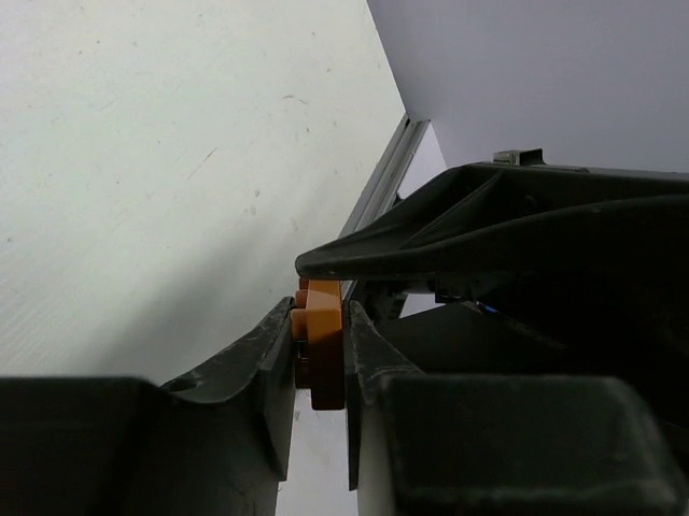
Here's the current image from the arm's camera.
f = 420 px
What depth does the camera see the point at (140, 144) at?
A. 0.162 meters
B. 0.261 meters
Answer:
B
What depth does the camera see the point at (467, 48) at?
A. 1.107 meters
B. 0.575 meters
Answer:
B
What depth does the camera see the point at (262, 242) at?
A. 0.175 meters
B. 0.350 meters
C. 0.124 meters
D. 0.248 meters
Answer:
B
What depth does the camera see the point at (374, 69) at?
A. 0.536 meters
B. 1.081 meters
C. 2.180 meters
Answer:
A
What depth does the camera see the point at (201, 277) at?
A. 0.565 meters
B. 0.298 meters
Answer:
B
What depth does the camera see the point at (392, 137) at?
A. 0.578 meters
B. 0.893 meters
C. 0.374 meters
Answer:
A
